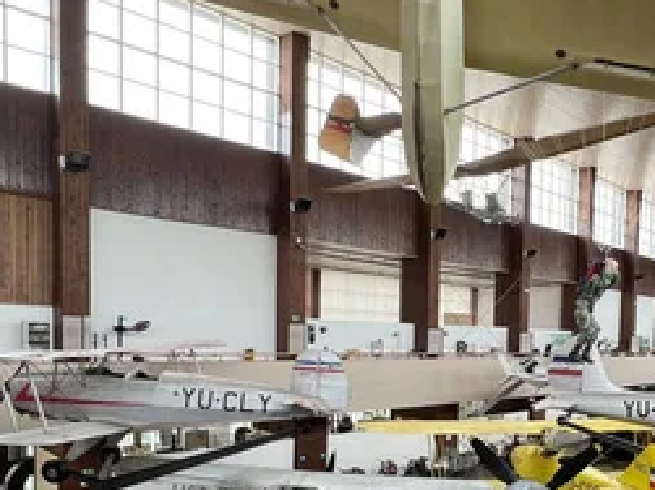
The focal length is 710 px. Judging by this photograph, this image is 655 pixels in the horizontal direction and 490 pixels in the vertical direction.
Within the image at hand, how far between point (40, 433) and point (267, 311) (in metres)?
11.2

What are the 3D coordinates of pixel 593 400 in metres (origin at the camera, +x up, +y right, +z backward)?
(-2.78, 4.82, -12.04)

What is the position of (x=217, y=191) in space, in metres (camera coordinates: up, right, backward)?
(1.22, -2.66, -19.97)

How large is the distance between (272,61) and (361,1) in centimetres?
1780

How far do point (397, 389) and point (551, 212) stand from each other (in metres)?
16.2

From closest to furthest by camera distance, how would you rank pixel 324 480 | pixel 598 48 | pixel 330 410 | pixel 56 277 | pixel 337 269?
pixel 598 48, pixel 324 480, pixel 330 410, pixel 56 277, pixel 337 269

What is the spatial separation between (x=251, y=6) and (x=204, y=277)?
1488 centimetres

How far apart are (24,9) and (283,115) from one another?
21.2 feet

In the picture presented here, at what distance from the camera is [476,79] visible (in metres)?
21.8

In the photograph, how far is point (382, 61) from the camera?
78.7ft

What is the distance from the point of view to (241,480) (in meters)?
8.67

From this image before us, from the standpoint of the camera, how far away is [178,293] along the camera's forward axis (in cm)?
1875

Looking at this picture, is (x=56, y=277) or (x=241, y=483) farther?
(x=56, y=277)

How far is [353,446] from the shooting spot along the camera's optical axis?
833 inches

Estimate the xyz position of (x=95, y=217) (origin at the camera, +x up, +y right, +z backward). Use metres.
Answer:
(0.44, -5.09, -17.96)

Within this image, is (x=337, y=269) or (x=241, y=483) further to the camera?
(x=337, y=269)

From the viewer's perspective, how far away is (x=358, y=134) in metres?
17.5

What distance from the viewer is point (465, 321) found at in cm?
3019

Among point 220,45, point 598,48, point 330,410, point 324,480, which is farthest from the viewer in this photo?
point 220,45

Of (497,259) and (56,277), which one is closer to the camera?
(56,277)

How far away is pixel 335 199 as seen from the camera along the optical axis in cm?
2214

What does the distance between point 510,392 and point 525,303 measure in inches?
457

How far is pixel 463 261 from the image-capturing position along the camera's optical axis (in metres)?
26.3
